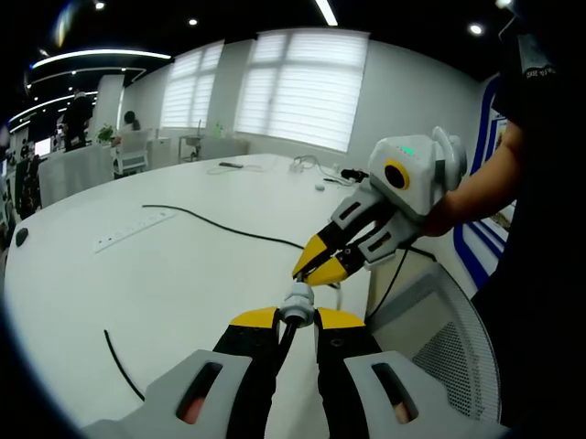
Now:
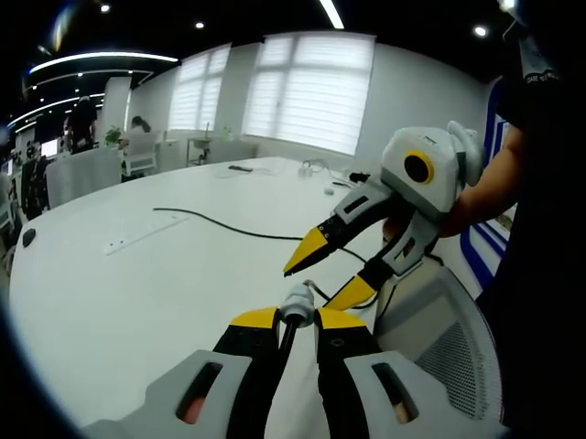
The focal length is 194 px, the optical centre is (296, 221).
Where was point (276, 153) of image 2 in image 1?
[267, 150]
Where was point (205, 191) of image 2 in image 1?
[195, 188]
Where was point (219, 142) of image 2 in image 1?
[211, 139]
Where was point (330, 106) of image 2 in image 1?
[323, 103]
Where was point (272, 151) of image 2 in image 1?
[263, 148]
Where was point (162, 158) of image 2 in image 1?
[154, 156]
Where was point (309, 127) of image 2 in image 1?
[301, 124]
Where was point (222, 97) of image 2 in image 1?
[214, 94]
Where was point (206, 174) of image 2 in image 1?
[197, 170]
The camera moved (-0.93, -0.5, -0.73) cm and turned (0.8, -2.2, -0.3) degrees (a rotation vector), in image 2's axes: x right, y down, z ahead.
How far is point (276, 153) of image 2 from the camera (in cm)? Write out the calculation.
Same point in image 1: (267, 150)
Lens distortion: small
Without the rotation = (267, 150) rotated by (-0.8, 2.2, 0.3) degrees = (275, 153)
Shift in x = 275 - 276 = -1 px, too small to triangulate
Estimated depth ~ 262.4 cm
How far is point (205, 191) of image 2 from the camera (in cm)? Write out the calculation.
Same point in image 1: (195, 188)
Lens distortion: too large to triangulate
Estimated depth ~ 77.3 cm
